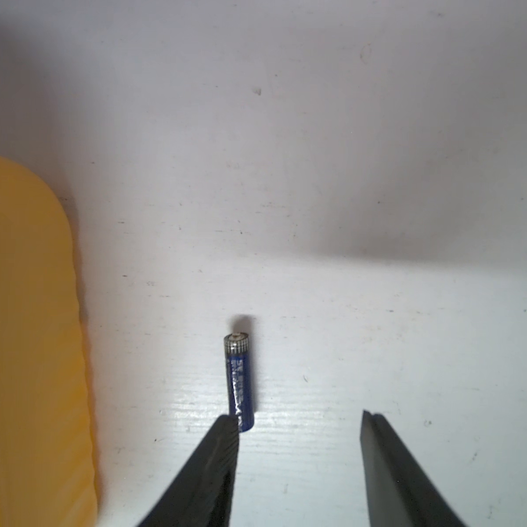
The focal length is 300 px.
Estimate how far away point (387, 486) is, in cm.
7.2
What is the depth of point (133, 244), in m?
0.158
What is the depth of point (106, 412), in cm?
16.9
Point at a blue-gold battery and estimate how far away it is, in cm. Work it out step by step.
Location: (236, 343)
Endpoints: (236, 332), (242, 431)
Apparent size = sqrt((242 - 236)^2 + (431 - 332)^2) = 99 px
True size ≈ 4.9 cm
Depth = focal length * true size / apparent size = 300 * 4.9 / 99 = 14.8 cm
